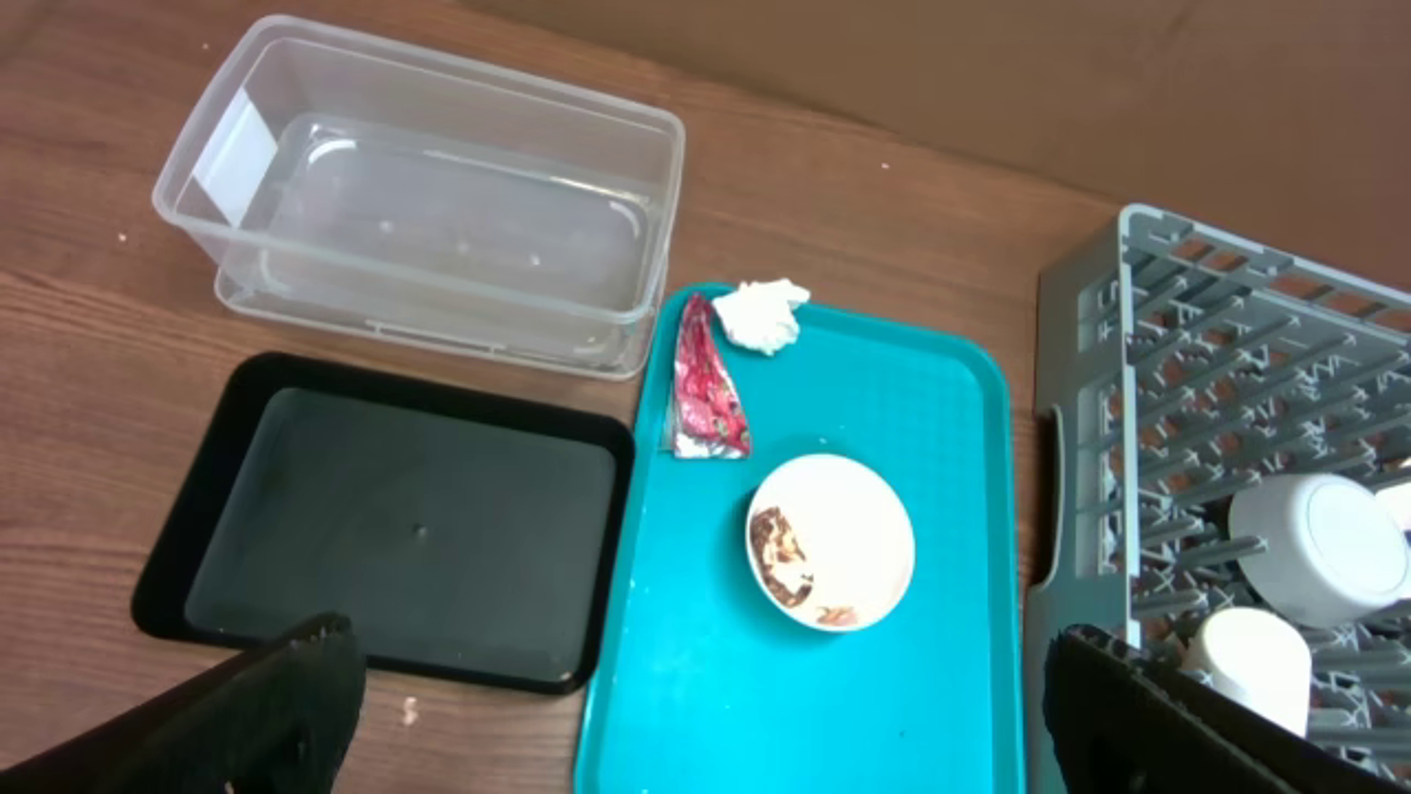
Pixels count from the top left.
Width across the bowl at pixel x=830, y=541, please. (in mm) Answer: 119 millimetres.
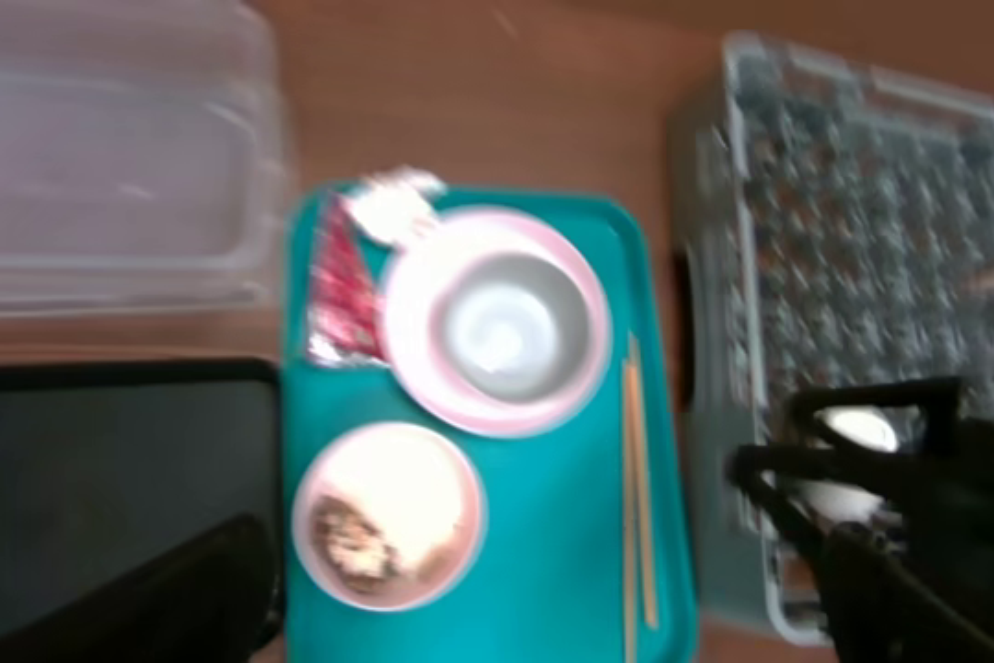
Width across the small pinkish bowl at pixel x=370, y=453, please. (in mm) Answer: 127 millimetres.
